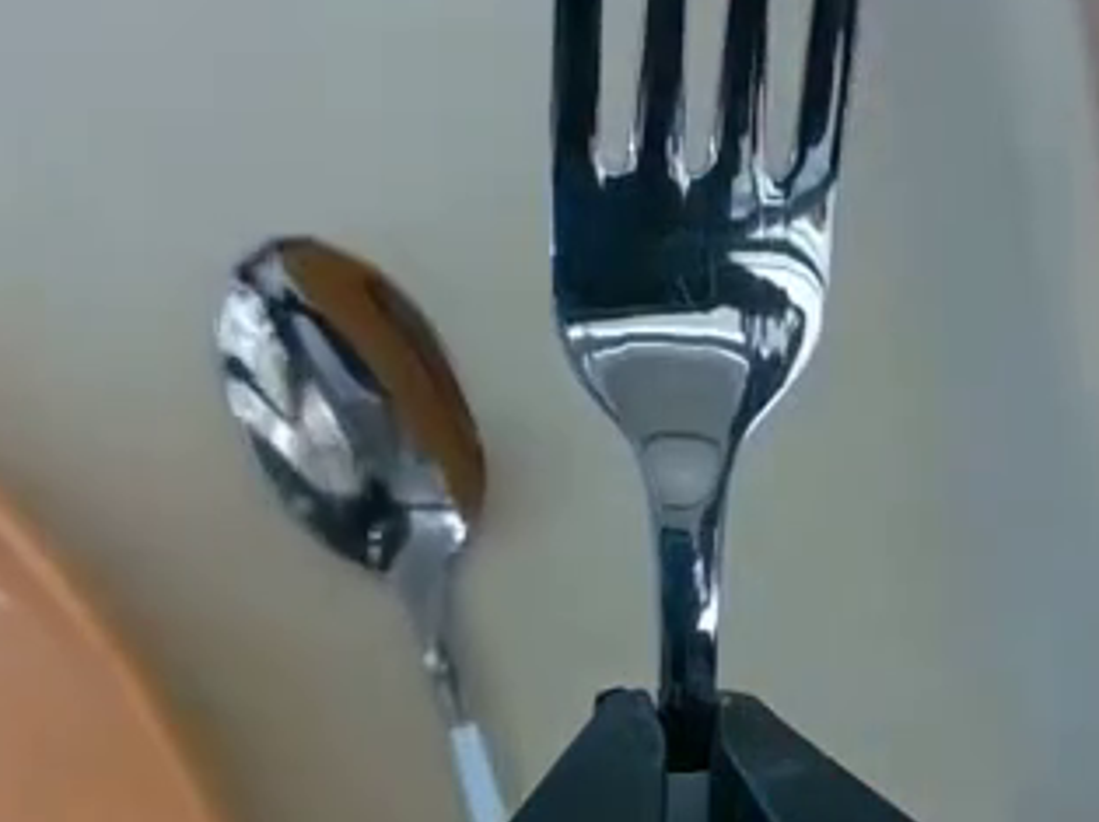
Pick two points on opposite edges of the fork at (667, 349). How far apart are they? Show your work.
Physical size ≈ 2.4 cm
Edge pixels: (565, 345), (806, 356)
Apparent size = √((806 - 565)² + (356 - 345)²) = 241 px
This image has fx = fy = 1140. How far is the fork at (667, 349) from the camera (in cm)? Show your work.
Distance from the camera = focal length · physical size / apparent size = 1140 · 2.4 / 241 = 11.4 cm
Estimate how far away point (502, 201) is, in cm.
19.0
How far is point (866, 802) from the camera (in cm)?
8.2
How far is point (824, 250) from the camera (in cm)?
11.2
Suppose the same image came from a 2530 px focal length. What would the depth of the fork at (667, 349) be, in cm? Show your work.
Distance from the camera = focal length · physical size / apparent size = 2530 · 2.4 / 241 = 25.2 cm
